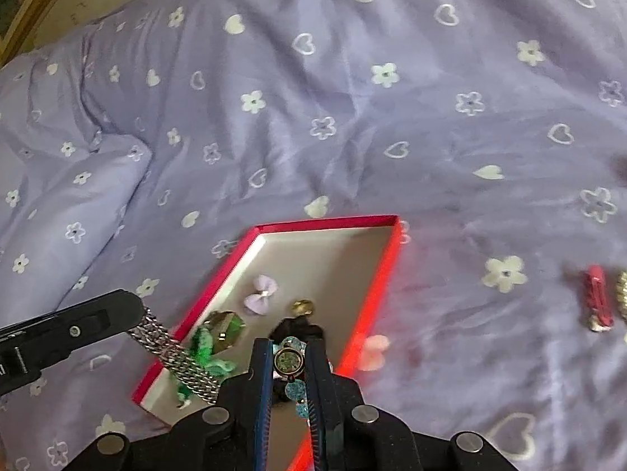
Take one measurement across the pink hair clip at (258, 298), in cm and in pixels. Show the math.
Physical size ≈ 4.6 cm
Endpoints: (252, 312), (269, 277)
Size in pixels = √((269 − 252)² + (312 − 277)²) = 39 px
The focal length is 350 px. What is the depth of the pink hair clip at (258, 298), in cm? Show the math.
Depth = focal length × physical size ÷ size in pixels = 350 × 4.6 ÷ 39 = 41.3 cm
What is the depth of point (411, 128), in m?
0.467
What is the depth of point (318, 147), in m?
0.544
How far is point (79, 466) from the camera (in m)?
0.056
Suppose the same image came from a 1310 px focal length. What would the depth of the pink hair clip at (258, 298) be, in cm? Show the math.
Depth = focal length × physical size ÷ size in pixels = 1310 × 4.6 ÷ 39 = 154.5 cm
